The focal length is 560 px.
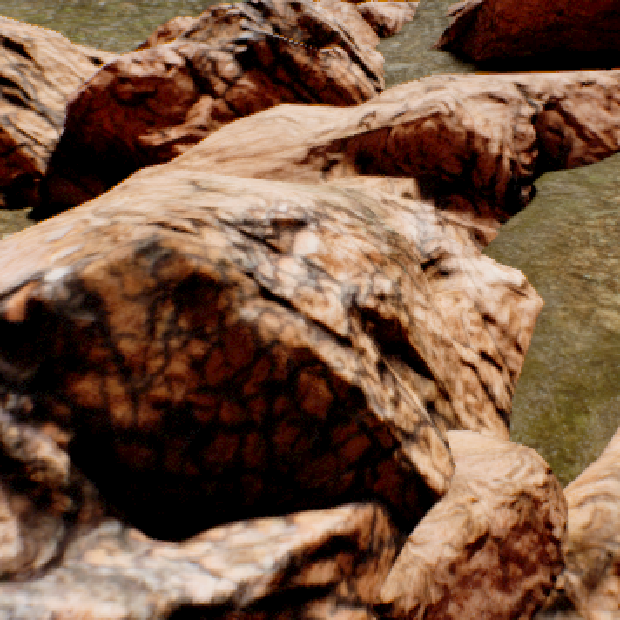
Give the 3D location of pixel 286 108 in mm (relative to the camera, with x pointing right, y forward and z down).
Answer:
(-975, 23550, -8723)

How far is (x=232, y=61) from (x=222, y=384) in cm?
2135

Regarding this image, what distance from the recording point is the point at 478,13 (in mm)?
31681

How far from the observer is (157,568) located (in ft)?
22.7

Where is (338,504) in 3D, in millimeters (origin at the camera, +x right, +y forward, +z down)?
(426, 7562, 2433)

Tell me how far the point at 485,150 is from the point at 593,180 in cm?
500

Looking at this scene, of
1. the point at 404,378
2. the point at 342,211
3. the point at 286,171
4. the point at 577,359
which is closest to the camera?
the point at 404,378

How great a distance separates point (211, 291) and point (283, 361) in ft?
4.62

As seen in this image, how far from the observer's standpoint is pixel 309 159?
19.2 meters

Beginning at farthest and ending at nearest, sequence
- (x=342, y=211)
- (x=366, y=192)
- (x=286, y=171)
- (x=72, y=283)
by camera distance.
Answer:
(x=286, y=171) → (x=366, y=192) → (x=342, y=211) → (x=72, y=283)

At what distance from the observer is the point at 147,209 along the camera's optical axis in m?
9.57

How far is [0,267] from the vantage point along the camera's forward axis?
357 inches

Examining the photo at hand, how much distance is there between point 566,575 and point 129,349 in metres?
6.85

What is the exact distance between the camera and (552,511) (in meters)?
8.44

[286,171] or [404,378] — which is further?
[286,171]

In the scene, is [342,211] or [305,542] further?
[342,211]

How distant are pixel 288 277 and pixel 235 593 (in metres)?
4.14

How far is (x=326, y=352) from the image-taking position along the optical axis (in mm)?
8416

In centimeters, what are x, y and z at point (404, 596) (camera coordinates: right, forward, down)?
(127, 756, 359)

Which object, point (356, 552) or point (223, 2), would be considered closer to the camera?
point (356, 552)

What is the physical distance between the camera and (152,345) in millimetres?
7964

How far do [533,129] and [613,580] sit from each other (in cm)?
1722

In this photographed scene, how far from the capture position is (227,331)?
26.6 ft
